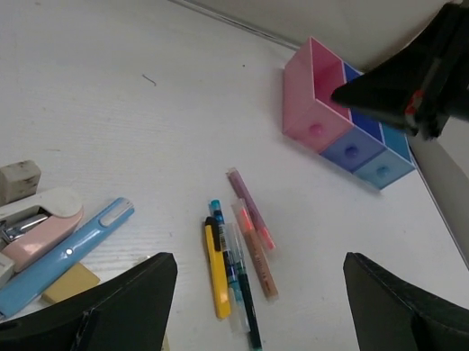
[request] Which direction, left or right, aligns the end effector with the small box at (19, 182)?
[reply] left
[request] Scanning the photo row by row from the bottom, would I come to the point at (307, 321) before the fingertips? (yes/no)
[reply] yes
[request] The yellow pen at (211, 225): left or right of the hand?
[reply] left
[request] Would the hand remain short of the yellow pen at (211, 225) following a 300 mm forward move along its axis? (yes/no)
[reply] no
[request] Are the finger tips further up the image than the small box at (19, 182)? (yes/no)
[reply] no
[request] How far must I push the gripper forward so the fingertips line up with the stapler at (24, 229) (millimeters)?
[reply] 68
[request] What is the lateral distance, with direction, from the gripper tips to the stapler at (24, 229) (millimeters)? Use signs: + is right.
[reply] -167
